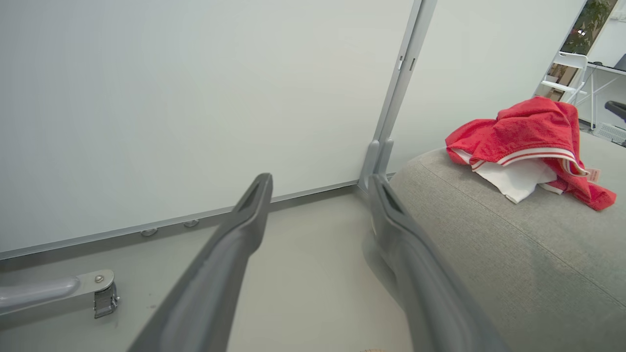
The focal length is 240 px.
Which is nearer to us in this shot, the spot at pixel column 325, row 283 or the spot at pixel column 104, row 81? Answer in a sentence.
Between the spot at pixel column 325, row 283 and the spot at pixel column 104, row 81, the one more in the foreground is the spot at pixel column 104, row 81.
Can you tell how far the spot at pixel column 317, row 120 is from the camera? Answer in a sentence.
Looking through the camera, the spot at pixel column 317, row 120 is about 25.1 in away.
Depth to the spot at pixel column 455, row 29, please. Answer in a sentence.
From where the picture was taken, the spot at pixel column 455, row 29 is about 27.3 in away.
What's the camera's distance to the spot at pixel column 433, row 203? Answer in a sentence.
Relative to the camera, the spot at pixel column 433, row 203 sits at a depth of 17.8 in.
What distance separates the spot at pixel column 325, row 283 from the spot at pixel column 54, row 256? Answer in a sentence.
Taking depth into account, the spot at pixel column 325, row 283 and the spot at pixel column 54, row 256 are 25.7 in apart.
